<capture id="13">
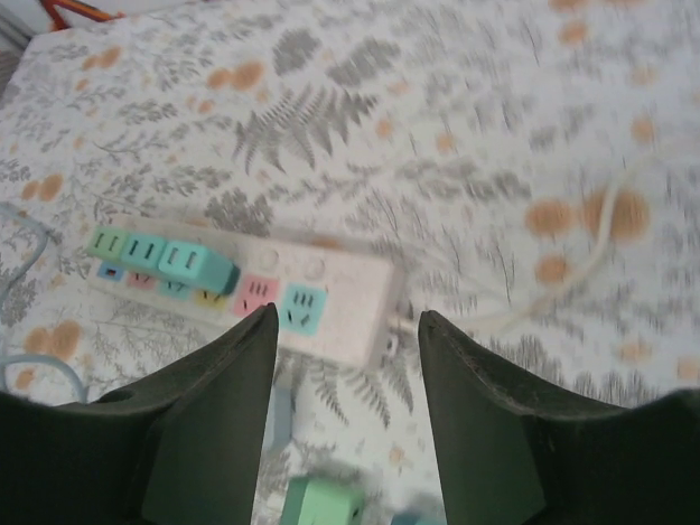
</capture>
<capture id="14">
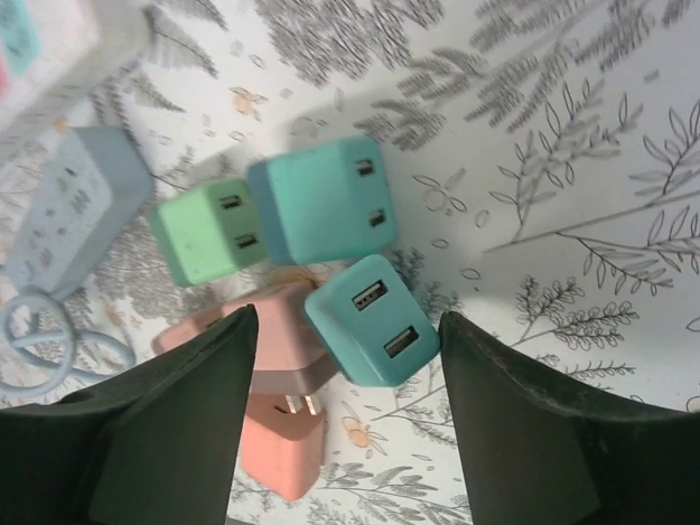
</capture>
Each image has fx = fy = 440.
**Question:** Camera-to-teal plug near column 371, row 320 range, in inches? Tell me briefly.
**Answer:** Depth: 5.5 inches.

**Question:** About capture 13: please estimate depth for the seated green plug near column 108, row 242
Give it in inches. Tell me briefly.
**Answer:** It's roughly 14.0 inches from the lens.

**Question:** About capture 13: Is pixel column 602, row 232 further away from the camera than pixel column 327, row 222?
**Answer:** no

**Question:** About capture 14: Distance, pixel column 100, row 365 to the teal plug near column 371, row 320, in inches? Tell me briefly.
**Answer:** I get 11.8 inches.

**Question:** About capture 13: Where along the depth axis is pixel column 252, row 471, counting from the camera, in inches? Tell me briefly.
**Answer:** The depth is 4.5 inches.

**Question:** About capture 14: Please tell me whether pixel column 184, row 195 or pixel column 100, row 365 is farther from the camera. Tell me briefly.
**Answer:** It would be pixel column 100, row 365.

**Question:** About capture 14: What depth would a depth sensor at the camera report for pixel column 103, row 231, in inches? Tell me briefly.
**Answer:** Pixel column 103, row 231 sits about 9.6 inches away.

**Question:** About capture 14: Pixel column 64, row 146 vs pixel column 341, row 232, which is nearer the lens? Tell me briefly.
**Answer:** Pixel column 341, row 232, it seems.

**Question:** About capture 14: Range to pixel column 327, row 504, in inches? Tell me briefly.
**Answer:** I'd say 9.8 inches.

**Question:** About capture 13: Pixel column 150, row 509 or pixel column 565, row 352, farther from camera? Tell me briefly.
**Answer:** Pixel column 565, row 352 is further away.

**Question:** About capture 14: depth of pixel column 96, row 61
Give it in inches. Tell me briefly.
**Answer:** It's roughly 7.8 inches from the lens.

